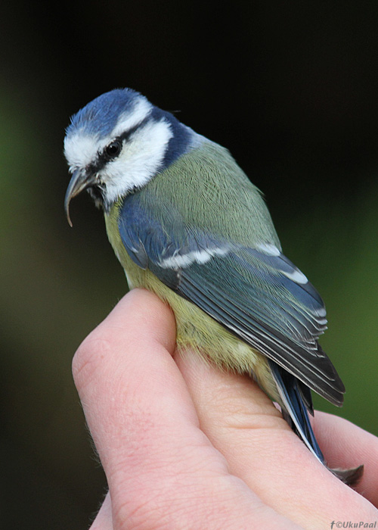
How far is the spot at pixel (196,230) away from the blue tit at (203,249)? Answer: Around 0.5 centimeters
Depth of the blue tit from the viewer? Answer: Around 17.3 centimeters
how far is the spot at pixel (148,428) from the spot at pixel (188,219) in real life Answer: Around 5.4 centimeters
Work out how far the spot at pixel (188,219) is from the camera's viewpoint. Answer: Around 17.5 centimeters
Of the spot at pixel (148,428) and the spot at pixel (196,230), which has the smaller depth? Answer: The spot at pixel (148,428)
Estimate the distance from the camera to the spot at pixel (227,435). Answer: Around 15.4 centimeters
